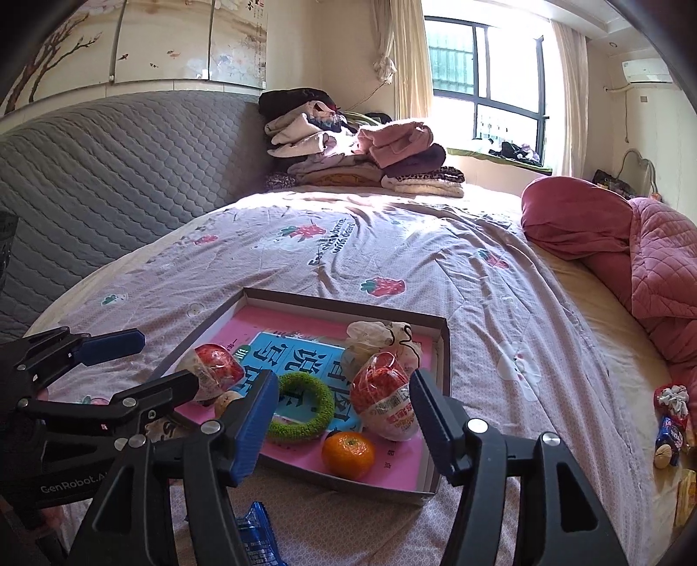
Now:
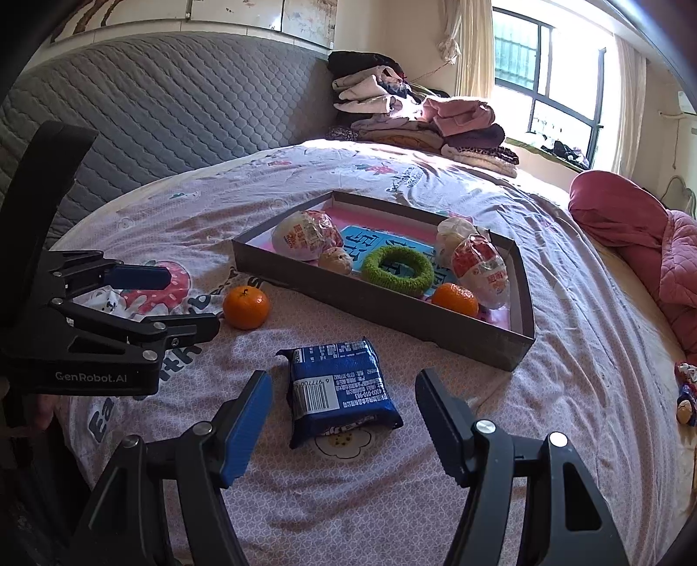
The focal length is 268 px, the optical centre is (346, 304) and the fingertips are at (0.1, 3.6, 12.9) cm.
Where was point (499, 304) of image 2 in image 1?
[409, 436]
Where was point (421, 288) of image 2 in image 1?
[316, 432]
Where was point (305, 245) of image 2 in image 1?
[201, 391]
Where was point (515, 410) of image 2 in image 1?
[415, 553]
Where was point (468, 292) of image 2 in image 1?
[361, 445]
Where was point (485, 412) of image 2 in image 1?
[377, 561]
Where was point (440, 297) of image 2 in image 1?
[328, 456]
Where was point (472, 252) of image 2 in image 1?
[368, 390]
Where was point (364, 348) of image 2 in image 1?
[247, 523]
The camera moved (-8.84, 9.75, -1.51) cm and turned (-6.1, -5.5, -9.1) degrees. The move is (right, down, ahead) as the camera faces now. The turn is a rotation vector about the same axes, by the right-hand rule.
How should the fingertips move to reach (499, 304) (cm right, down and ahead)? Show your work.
In image 1: (409, 436)
Lens distortion: too large to triangulate
Depth ≈ 22.1 cm
Right of the camera ≈ 14.3 cm
Down from the camera ≈ 0.0 cm
From the fingertips = (right, down, depth) − fingertips = (14.3, 0.0, 22.1) − (0.1, 3.6, 12.9) = (14.2, -3.6, 9.2) cm
If I closed now, would that point be between the fingertips? no
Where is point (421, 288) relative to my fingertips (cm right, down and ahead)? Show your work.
In image 1: (316, 432)
Lens distortion: too large to triangulate
Depth ≈ 23.7 cm
Right of the camera ≈ 6.9 cm
Down from the camera ≈ -1.5 cm
From the fingertips = (right, down, depth) − fingertips = (6.9, -1.5, 23.7) − (0.1, 3.6, 12.9) = (6.8, -5.1, 10.8) cm
If I closed now, would that point be between the fingertips? no
